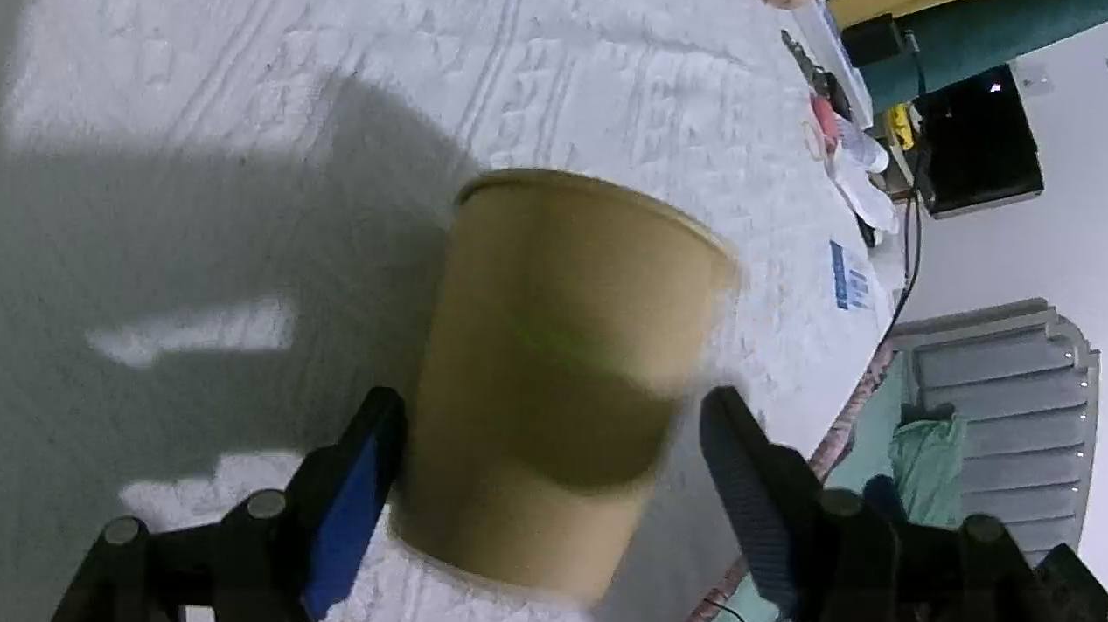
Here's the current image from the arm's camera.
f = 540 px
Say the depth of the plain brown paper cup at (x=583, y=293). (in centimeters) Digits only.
8.5

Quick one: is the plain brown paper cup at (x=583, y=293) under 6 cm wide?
yep

